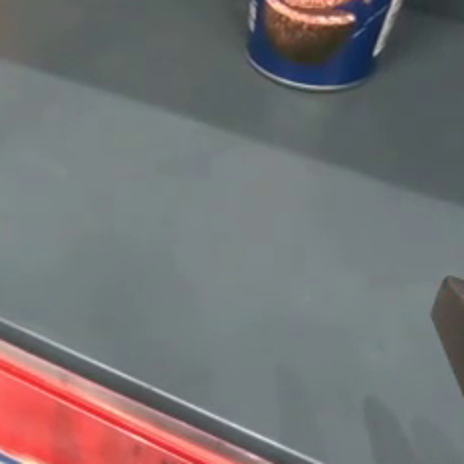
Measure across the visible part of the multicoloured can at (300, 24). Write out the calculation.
Real span ≈ 6.7 cm
Edge pixels: (248, 24), (391, 24)
Apparent span = 391 - 248 = 143 px
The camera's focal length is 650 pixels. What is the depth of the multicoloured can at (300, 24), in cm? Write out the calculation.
Depth = focal length × real span / apparent span = 650 × 6.7 / 143 = 30.5 cm
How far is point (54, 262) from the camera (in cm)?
24.8
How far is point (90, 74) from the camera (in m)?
0.320
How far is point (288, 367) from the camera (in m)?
0.223
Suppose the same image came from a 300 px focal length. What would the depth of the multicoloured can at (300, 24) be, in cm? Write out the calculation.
Depth = focal length × real span / apparent span = 300 × 6.7 / 143 = 14.1 cm
